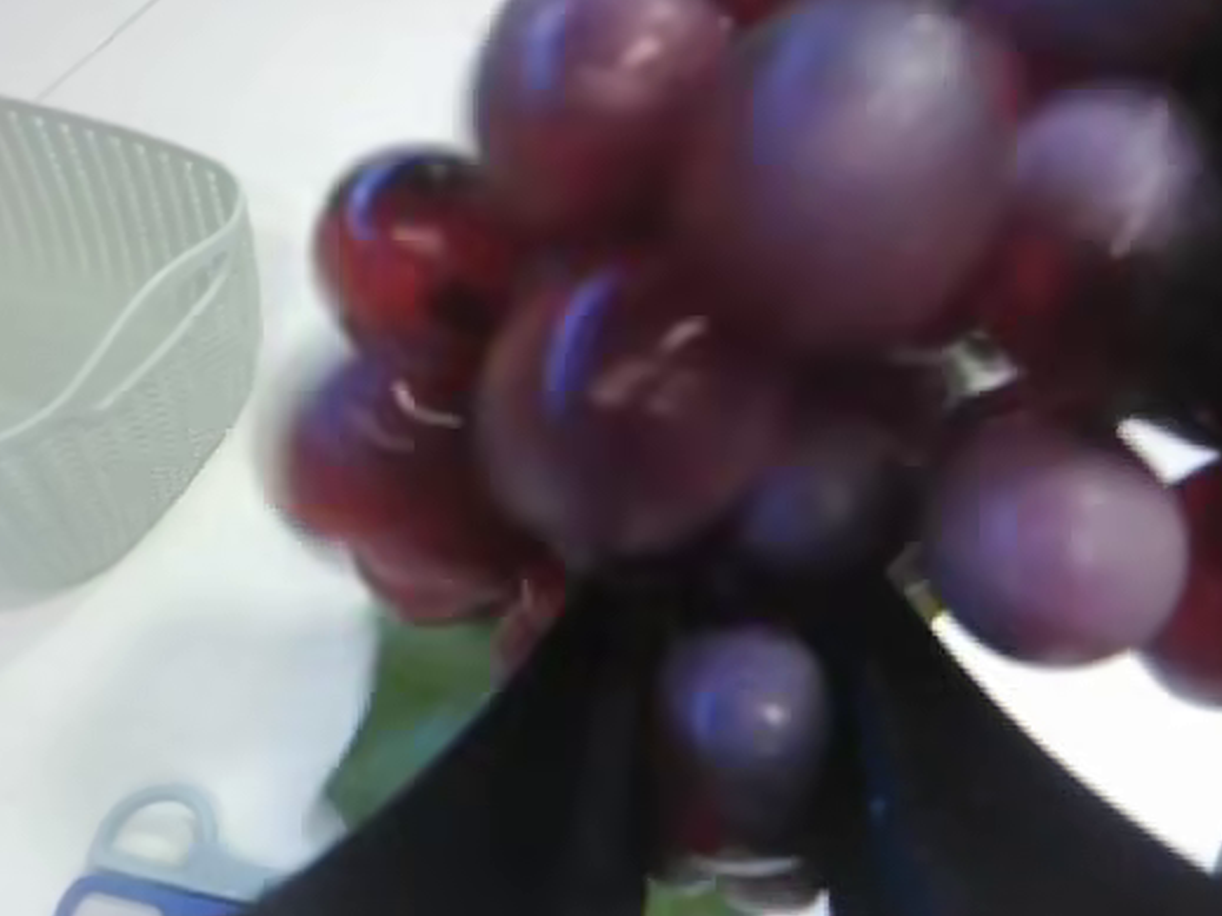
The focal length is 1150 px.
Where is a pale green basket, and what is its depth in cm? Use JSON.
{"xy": [81, 380], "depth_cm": 34.4}
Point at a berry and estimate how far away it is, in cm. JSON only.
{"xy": [754, 728], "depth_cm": 8.5}
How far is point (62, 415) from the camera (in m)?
0.339
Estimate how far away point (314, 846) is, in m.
0.343
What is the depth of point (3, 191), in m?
0.470
